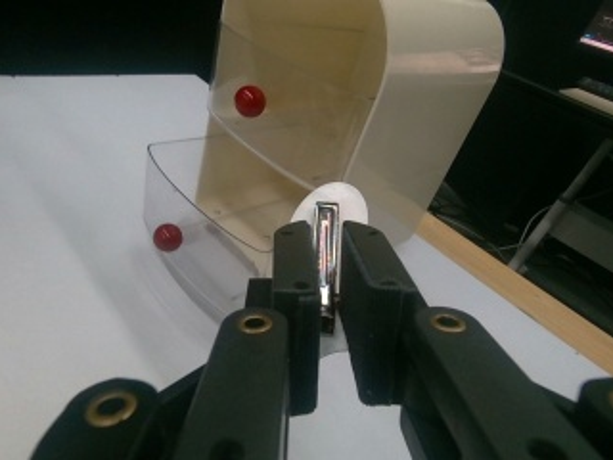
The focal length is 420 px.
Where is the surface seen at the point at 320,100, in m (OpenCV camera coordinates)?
(0.007, -0.065, 0.211)

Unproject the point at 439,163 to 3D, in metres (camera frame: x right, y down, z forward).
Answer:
(0.100, -0.050, 0.321)

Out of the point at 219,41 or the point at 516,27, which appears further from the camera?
the point at 516,27

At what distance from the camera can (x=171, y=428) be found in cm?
5.9

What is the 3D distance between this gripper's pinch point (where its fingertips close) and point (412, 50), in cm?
14.1

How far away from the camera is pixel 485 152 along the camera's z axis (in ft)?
6.054

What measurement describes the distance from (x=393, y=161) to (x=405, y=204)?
7.2 cm

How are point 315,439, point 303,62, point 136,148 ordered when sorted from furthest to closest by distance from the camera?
point 136,148
point 303,62
point 315,439

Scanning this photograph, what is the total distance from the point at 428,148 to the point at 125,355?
0.231 m

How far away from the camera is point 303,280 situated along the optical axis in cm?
7.8

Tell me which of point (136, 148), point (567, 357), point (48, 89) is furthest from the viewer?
point (48, 89)

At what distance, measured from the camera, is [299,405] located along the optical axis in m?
0.077

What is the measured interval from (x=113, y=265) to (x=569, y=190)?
1.626 m

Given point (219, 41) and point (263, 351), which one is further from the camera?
point (219, 41)

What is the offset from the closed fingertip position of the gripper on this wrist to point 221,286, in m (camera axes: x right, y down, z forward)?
(-0.052, 0.027, 0.131)

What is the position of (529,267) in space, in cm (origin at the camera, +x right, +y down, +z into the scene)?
(94.4, 15.8, 182.7)

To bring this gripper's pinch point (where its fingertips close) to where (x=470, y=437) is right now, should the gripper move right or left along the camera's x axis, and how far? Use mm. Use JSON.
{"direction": "right", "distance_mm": 18}

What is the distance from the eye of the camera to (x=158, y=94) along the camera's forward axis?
1.797ft

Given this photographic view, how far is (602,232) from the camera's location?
1514mm

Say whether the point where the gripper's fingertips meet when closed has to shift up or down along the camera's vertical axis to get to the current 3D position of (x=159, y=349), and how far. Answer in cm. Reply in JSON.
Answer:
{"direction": "down", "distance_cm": 6.5}

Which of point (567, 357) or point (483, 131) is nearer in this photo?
point (567, 357)

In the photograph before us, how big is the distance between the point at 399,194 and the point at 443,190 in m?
1.893

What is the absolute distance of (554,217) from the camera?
5.088ft

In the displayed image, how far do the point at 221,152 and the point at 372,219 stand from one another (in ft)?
0.412

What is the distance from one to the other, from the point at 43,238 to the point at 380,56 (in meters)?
0.254

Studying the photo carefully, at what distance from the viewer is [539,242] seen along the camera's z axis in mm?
1607

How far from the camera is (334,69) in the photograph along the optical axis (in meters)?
0.354
